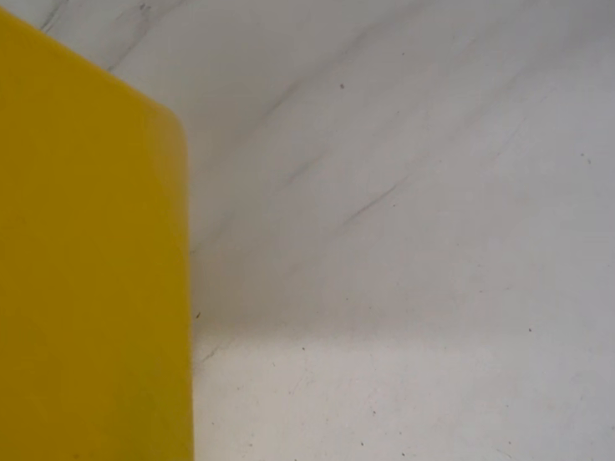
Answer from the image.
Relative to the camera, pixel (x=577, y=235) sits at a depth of 23 cm.
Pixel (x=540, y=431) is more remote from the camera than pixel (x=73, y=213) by 13 cm.
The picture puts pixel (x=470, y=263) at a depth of 25 cm.
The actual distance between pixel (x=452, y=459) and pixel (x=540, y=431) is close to 4 cm.
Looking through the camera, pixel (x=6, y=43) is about 9 cm away.
